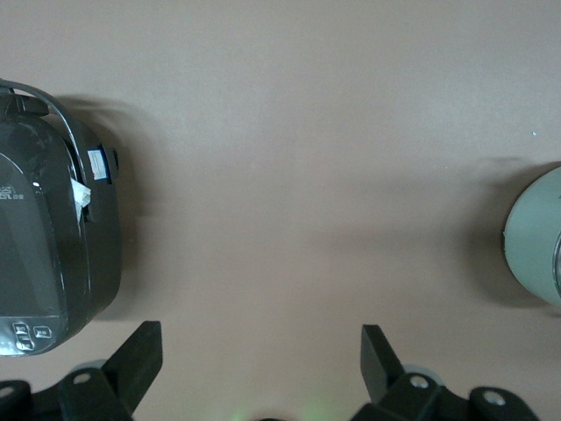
### Point to the black rice cooker.
(48, 246)

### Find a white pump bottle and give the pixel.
I can't spot any white pump bottle.

